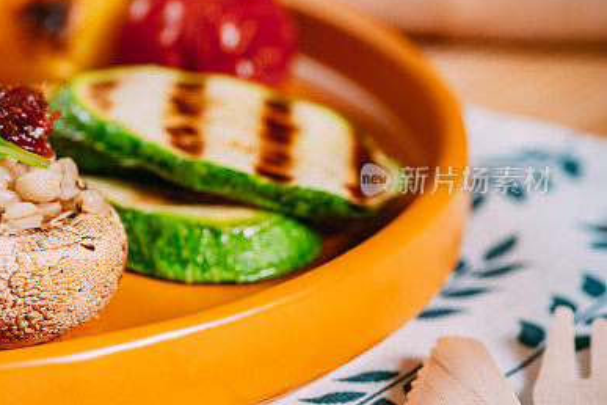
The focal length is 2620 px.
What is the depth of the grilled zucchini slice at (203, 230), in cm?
49.2
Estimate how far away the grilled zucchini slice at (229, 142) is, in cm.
50.6
